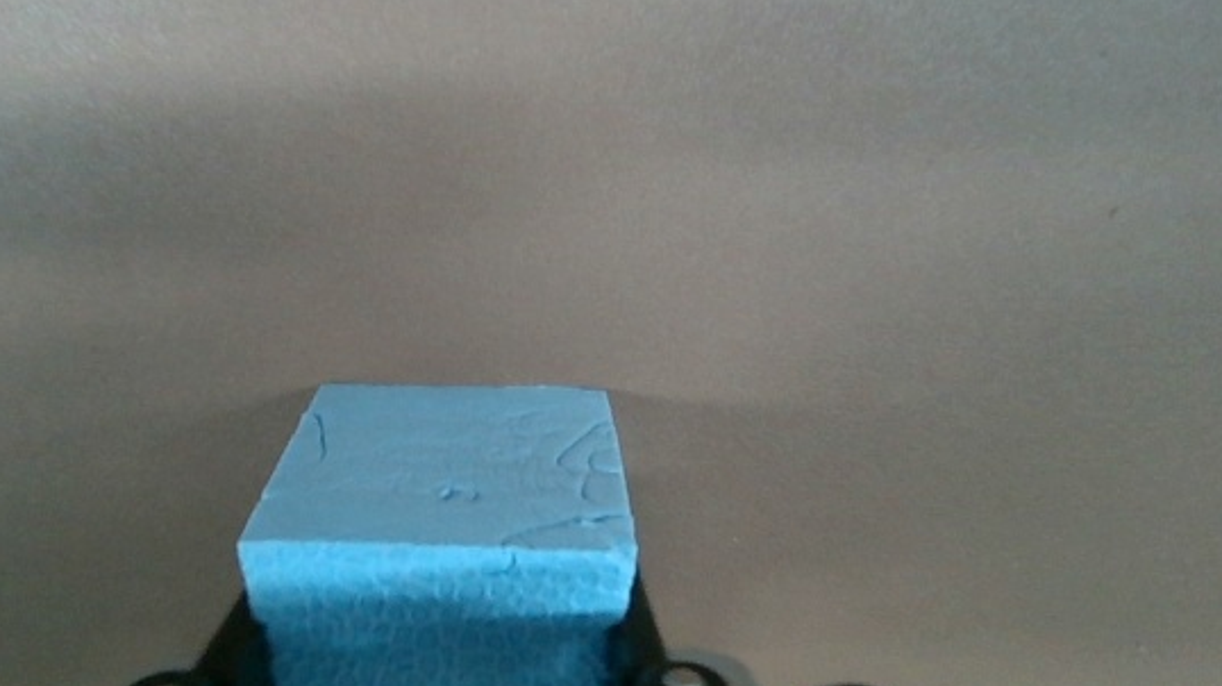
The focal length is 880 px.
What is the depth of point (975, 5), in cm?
15.7
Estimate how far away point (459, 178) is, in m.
0.169
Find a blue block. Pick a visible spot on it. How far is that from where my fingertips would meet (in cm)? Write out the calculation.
Where the fingertips would meet: at (447, 605), depth ~ 16.4 cm
Blue block: at (437, 548), depth ~ 12.5 cm
Forward = object depth - fingertip depth = 12.5 - 16.4 = -3.9 cm
Right of the fingertips ~ 0.1 cm
Down from the fingertips ~ -2.2 cm
Distance = sqrt(forward**2 + right**2 + down**2) = sqrt((-3.9)**2 + 0.1**2 + (-2.2)**2) = 4.5 cm
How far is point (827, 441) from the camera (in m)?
0.182
